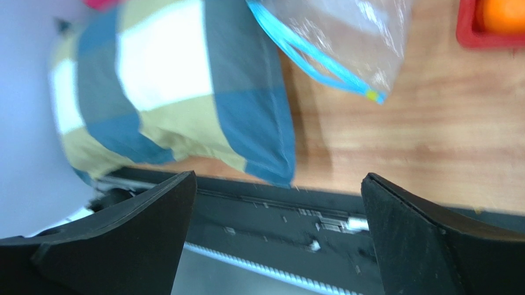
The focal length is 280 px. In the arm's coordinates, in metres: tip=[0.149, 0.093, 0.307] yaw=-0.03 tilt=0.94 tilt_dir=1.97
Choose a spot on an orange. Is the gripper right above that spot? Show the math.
Orange: at (519, 7)
Spot straight below the gripper: (383, 145)
Offset right in the image ≈ 0.141 m
Offset up in the image ≈ 0.147 m
Image right, in the arm's axes = (cos(yaw), sin(yaw)) = (cos(-0.03), sin(-0.03)) = (1.000, -0.030)
Image up, in the arm's axes = (-sin(yaw), cos(yaw)) = (0.030, 1.000)
Move = offset right × image right + offset up × image up = 0.141 × (1.000, -0.030) + 0.147 × (0.030, 1.000) = (0.145, 0.143) m
Target = tip + move = (0.149, 0.093) + (0.145, 0.143) = (0.294, 0.236) m
Distance to move = √(0.145² + 0.143²) = 0.204 m
Lined up (within 0.02 m)? 0.204 ≥ 0.02, so no
